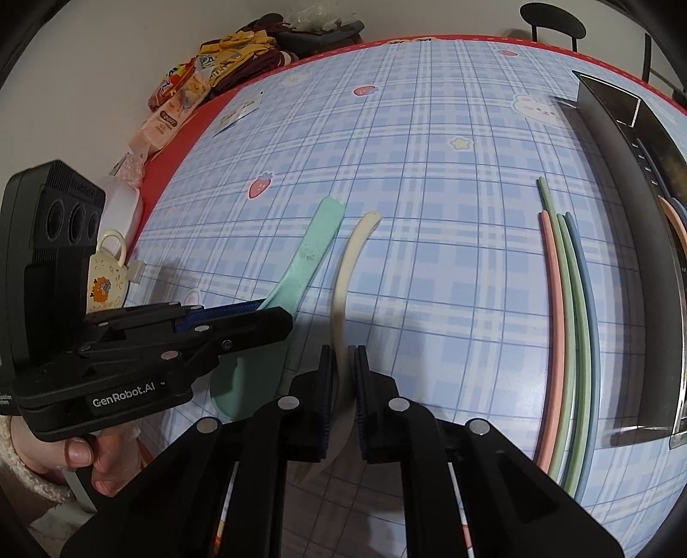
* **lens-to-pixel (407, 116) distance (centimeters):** 19.1
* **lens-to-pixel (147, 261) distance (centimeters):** 26.3
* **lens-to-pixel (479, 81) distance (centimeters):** 18.3
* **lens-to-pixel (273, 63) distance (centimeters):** 52.2
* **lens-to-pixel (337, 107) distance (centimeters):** 23.4
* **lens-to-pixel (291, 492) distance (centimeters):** 11.2
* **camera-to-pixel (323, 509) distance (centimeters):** 10.3
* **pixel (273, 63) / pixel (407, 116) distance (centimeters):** 62.7
